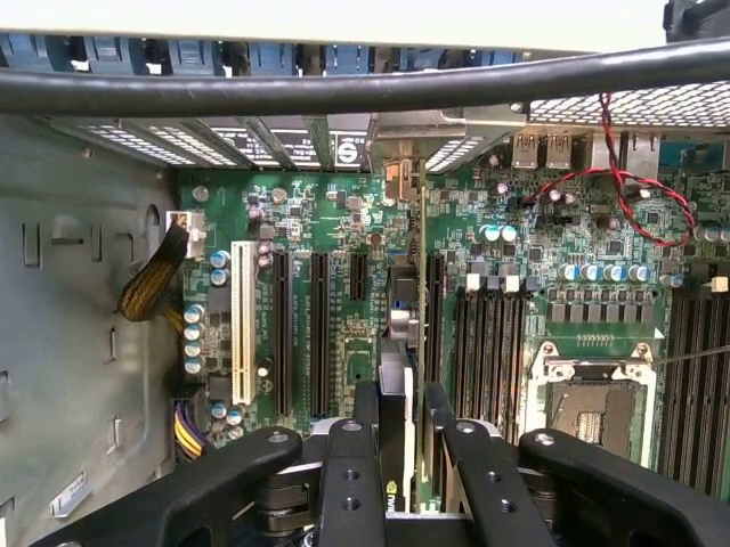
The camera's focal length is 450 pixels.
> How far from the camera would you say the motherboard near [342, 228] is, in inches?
~9.6 in.
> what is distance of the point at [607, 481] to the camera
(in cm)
~8.7 cm.
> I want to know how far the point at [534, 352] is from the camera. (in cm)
~25.2 cm.
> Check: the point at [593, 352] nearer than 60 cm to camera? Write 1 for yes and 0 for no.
1
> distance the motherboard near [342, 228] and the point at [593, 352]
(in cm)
~15.8 cm.
